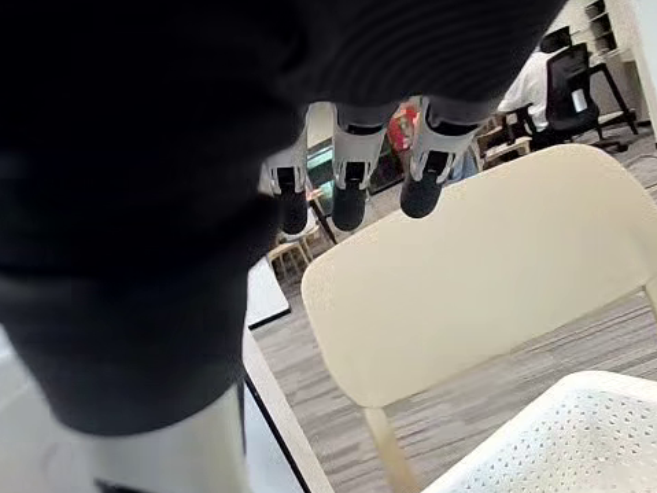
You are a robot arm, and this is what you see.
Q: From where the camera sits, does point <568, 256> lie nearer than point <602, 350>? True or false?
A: True.
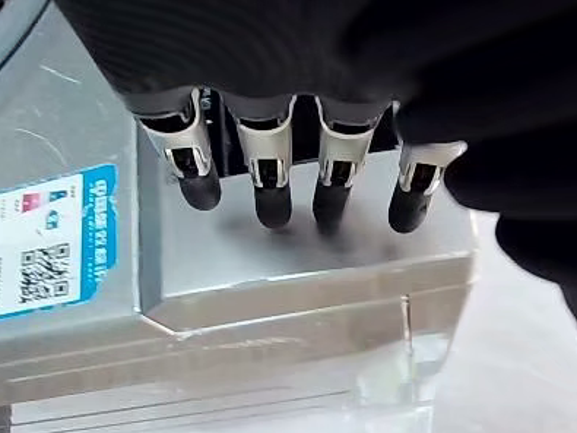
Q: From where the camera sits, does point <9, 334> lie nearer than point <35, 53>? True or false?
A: True.
